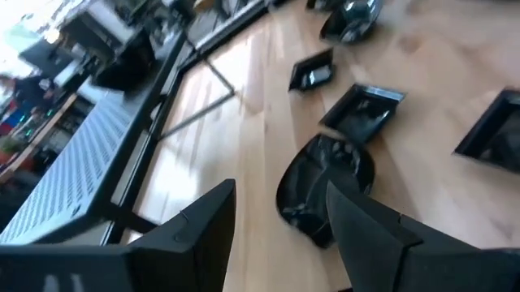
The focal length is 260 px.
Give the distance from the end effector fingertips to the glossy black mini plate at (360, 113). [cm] 19.2
